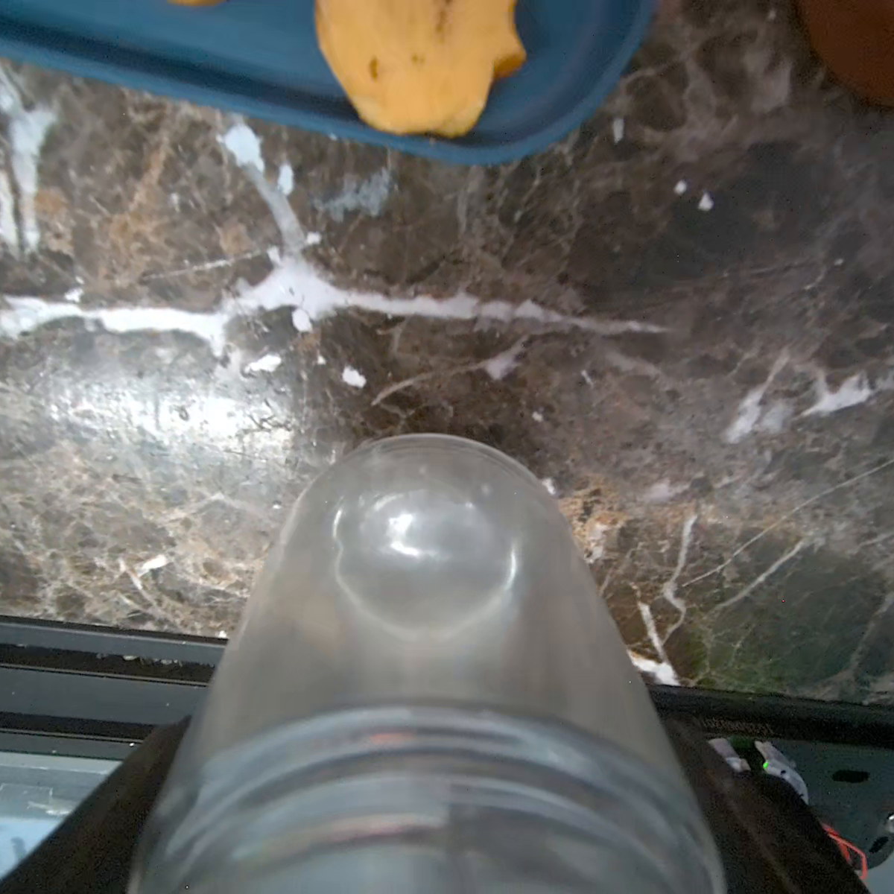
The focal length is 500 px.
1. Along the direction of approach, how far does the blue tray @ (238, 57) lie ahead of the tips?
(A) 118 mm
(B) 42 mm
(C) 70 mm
C
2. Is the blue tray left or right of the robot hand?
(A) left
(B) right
A
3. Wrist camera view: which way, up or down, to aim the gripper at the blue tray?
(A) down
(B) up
B
